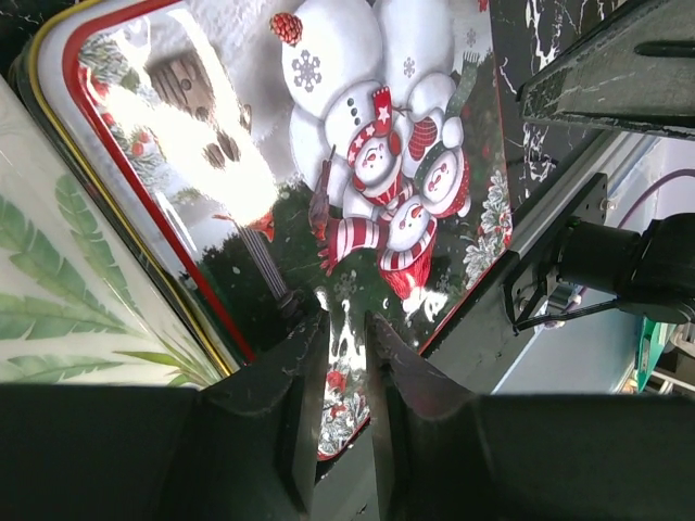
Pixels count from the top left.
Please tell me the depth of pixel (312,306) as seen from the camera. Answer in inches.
5.9 inches
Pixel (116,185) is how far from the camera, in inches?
3.9 inches
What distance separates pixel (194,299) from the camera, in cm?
11.9 centimetres
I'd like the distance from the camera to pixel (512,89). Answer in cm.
31.3 centimetres
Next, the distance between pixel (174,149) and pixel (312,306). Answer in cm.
7.0 centimetres
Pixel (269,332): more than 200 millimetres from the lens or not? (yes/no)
no
